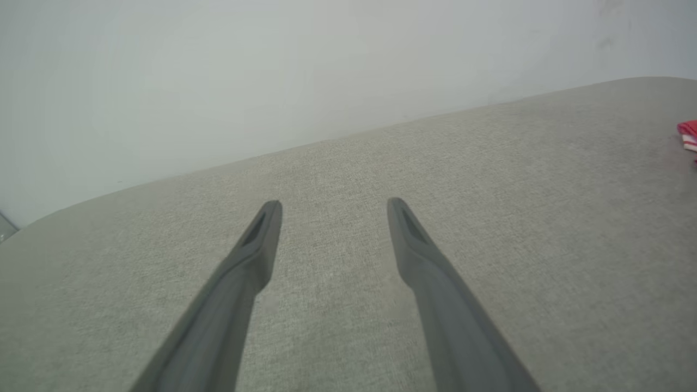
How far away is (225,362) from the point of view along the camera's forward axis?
0.062m

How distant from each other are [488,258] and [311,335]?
120 mm

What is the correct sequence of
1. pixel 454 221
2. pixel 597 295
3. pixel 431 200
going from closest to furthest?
pixel 597 295, pixel 454 221, pixel 431 200

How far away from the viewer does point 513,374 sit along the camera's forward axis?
0.048 metres

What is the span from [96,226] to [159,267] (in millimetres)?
151

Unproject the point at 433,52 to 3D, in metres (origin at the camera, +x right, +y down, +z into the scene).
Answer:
(0.165, -0.263, 0.517)

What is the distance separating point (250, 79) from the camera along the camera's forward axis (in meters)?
0.492

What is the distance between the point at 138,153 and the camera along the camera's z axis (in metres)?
0.534

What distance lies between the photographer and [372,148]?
0.327 m

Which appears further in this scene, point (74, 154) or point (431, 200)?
point (74, 154)

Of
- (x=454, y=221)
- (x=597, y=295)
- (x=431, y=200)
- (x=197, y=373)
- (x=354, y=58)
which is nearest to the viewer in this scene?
(x=197, y=373)

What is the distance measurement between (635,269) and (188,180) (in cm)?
43.5

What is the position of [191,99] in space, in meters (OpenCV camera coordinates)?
(-0.297, -0.164, 0.495)

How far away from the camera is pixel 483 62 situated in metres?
0.544

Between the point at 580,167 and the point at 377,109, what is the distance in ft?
1.278

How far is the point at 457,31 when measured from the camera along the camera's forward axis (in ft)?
1.649

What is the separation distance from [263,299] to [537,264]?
0.176 metres

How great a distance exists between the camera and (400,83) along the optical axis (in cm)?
53.8

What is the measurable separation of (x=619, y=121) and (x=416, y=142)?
0.764ft

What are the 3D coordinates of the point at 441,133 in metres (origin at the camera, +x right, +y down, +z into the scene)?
(0.117, -0.067, 0.335)

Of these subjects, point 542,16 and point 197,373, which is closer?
point 197,373

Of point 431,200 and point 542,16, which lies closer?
point 431,200

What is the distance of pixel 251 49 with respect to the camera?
466 millimetres
